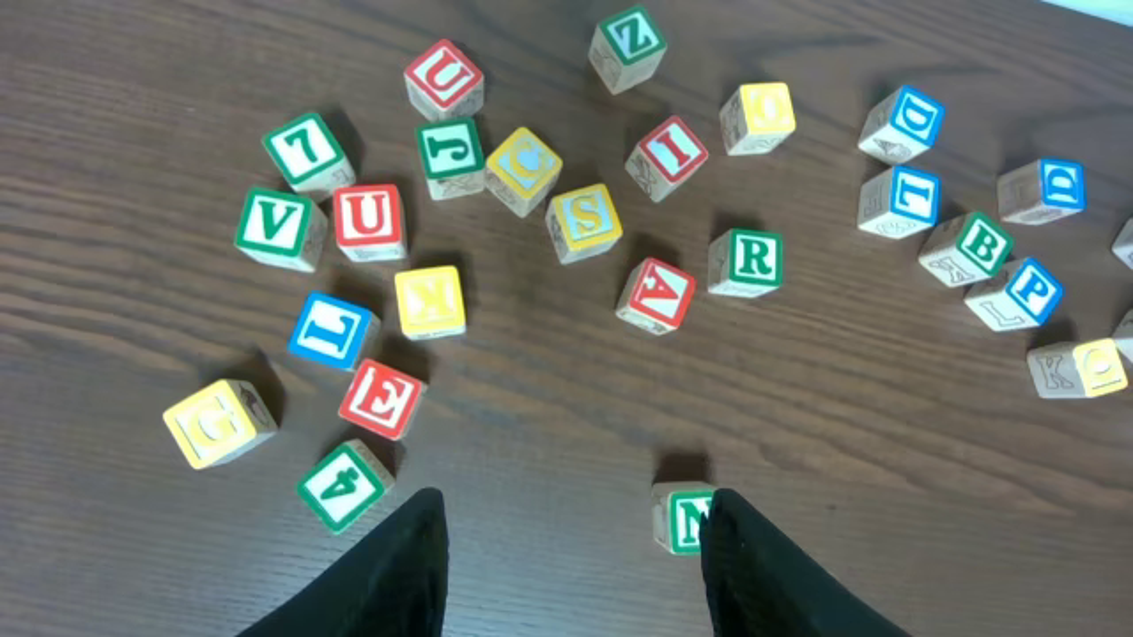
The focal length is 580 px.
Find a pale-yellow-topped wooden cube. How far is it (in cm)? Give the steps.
Position in the image: (756, 114)
Endpoints: (752, 83), (763, 153)
Span in the image = sqrt((763 - 752)^2 + (153 - 83)^2) = 71 px
Actual span ≈ 4.0 cm
Depth = focal length * actual span / span in the image = 580 * 4.0 / 71 = 32.7 cm
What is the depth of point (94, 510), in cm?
26.8
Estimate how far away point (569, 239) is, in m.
0.291
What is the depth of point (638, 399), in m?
0.316
